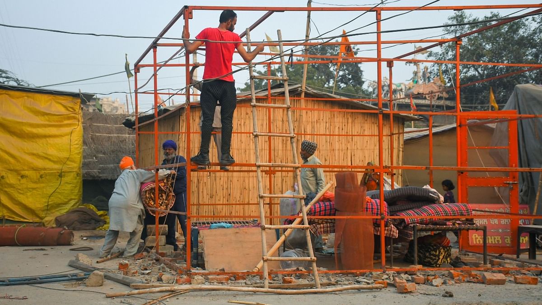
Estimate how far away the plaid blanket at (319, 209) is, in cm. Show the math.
Edges: (307, 212), (335, 212)
True span: about 36.5 cm
Span in the image = 335 - 307 = 28 px
Focal length: about 550 px
Distance = focal length * true span / span in the image = 550 * 36.5 / 28 = 717.0 cm
